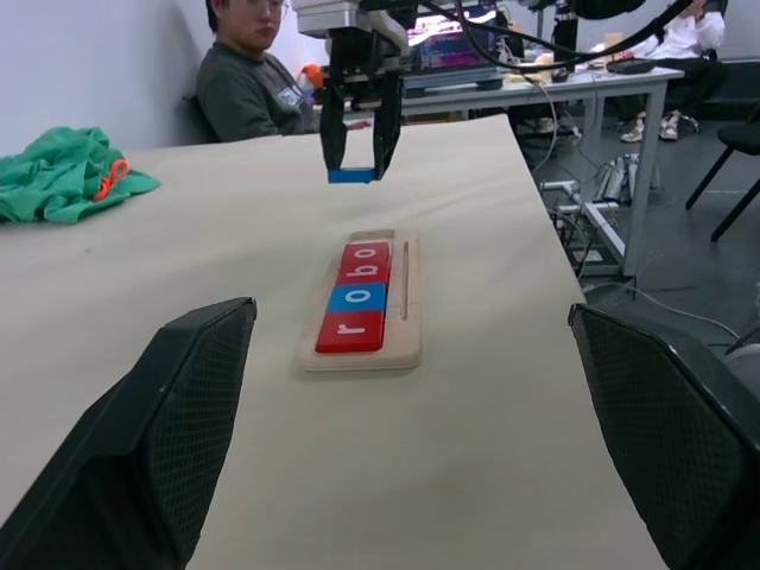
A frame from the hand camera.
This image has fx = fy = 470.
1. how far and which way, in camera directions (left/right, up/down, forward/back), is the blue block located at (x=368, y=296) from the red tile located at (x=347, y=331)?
right by 10 mm, up by 16 mm and forward by 28 mm
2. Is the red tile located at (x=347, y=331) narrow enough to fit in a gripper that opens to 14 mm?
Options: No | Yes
No
